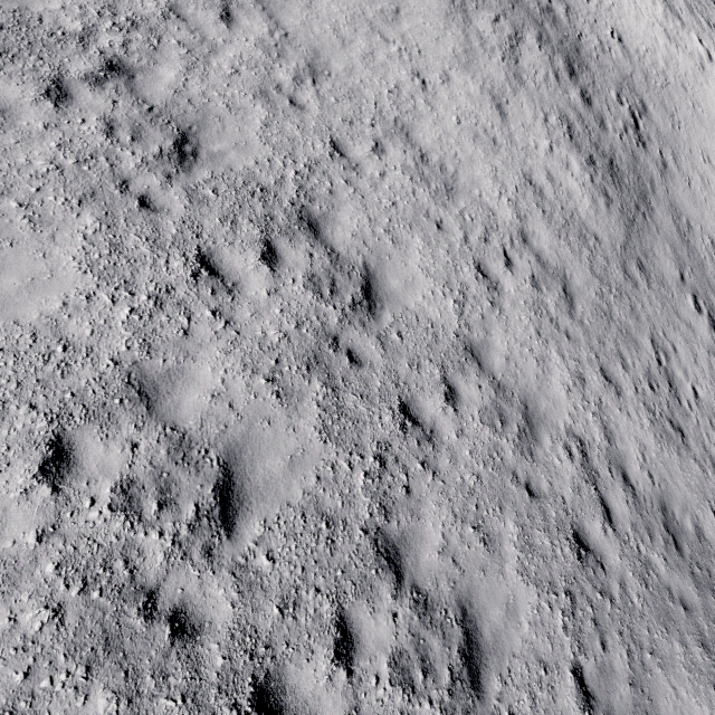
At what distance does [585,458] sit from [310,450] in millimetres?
6001

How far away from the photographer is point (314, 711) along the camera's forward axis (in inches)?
165

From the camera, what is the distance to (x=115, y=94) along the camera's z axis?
6125 millimetres

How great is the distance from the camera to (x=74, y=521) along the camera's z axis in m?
3.98

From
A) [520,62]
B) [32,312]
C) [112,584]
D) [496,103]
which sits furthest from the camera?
[520,62]

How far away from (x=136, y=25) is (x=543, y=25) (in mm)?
14447

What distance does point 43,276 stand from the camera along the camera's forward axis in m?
4.72

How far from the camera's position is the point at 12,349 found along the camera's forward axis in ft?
14.2

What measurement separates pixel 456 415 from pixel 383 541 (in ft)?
8.40

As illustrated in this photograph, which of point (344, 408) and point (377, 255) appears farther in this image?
point (377, 255)

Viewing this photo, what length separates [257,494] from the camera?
4781 millimetres

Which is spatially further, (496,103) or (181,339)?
(496,103)

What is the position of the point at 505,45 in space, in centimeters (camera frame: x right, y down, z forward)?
(494, -1041, 1192)

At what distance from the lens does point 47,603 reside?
366 centimetres

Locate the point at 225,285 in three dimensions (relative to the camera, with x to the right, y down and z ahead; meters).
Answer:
(-2.10, -1.14, 5.67)

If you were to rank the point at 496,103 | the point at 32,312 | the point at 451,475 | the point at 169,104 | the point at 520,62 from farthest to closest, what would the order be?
the point at 520,62, the point at 496,103, the point at 169,104, the point at 451,475, the point at 32,312

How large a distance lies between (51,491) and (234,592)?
7.77 feet

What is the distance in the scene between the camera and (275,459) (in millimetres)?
5023

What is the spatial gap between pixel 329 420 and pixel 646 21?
87.9 ft

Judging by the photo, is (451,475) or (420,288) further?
(420,288)

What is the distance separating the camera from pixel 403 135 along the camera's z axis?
8734mm

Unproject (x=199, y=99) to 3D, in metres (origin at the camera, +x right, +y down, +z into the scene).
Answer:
(-2.98, -4.86, 6.74)

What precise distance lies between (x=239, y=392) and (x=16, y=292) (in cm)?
302
